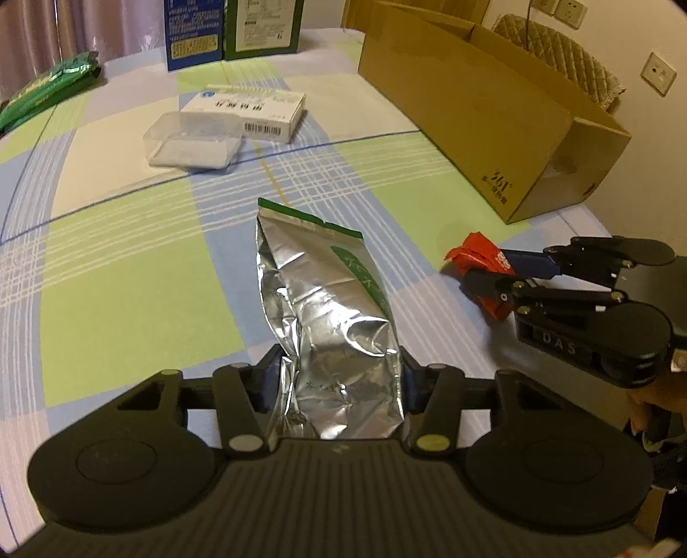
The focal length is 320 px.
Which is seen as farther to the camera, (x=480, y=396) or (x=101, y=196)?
(x=101, y=196)

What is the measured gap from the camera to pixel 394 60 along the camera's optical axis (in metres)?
0.344

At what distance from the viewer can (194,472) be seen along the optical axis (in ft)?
0.158

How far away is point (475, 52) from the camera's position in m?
0.231

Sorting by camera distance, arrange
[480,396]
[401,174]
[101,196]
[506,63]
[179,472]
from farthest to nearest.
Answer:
[506,63] → [401,174] → [101,196] → [480,396] → [179,472]

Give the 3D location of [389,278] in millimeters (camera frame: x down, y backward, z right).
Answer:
(2, -228, 35)

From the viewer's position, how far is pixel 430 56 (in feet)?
0.941

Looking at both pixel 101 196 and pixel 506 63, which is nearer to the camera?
pixel 101 196

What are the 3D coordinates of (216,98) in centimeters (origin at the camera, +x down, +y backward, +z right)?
(-19.1, -28.6, -13.3)

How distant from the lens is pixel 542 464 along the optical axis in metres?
0.047

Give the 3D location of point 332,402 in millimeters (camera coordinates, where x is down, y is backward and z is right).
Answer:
(45, -108, -3)

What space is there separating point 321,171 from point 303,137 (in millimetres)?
57

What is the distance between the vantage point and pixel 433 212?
276 millimetres

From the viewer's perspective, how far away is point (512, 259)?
0.684ft

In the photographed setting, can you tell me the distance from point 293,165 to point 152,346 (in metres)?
0.196

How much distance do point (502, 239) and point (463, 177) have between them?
3.42 inches

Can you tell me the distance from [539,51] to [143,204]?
3.159ft

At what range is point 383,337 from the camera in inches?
4.66

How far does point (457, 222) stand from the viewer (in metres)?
0.274

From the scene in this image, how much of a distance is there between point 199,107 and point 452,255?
0.280m

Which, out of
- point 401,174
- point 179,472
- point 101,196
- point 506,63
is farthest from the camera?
point 506,63

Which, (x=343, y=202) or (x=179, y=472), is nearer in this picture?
(x=179, y=472)

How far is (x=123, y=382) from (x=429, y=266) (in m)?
0.229
